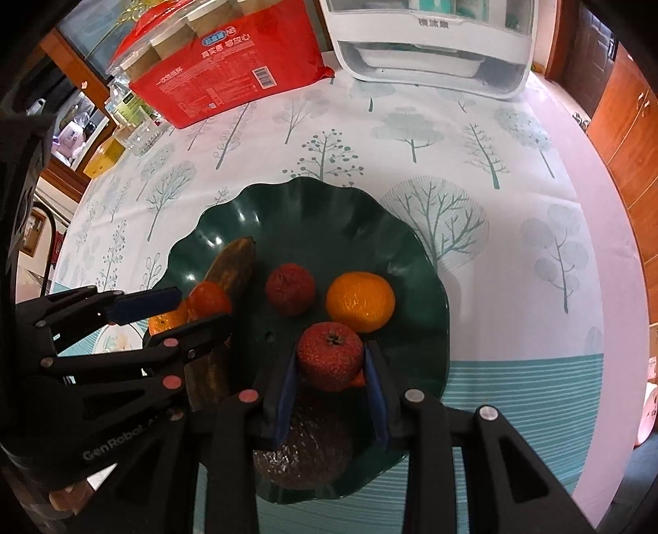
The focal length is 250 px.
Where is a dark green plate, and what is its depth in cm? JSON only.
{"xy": [316, 225], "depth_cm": 18.4}
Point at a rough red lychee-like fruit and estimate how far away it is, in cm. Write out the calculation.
Position in the image: (330, 349)
Edges: (330, 322), (330, 391)
Apparent size = 391 - 322 = 69 px
Real size ≈ 3.2 cm
Distance from the camera = focal length · real size / apparent size = 250 · 3.2 / 69 = 11.6 cm
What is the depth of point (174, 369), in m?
0.084
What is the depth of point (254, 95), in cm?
28.7
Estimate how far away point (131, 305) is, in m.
0.119
